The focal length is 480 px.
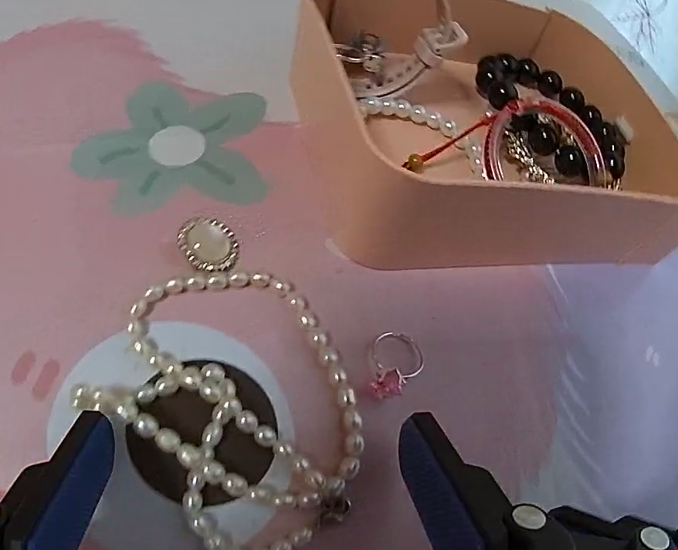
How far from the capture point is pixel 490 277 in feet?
0.554

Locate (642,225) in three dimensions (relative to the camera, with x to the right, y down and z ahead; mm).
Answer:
(125, -21, 165)

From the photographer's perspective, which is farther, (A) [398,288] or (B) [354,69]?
(B) [354,69]

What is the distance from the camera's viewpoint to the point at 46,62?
0.572ft

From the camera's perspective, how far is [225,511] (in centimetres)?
10.9

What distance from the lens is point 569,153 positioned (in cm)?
18.8

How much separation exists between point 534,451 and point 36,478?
0.142 m

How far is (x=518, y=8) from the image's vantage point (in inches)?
8.19

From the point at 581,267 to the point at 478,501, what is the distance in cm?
13.9

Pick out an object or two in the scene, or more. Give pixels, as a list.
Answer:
- pearl necklace [231,408]

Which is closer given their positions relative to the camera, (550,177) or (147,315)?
(147,315)

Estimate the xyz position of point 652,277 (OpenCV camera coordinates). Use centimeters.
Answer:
(15.7, -0.1, 19.9)

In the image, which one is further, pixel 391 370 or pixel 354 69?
pixel 354 69

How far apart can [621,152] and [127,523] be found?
256 mm

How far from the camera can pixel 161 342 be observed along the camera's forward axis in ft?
0.417

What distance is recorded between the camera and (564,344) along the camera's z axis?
0.536 feet

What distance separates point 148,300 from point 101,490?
5.8 cm

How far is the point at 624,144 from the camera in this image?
0.215 meters
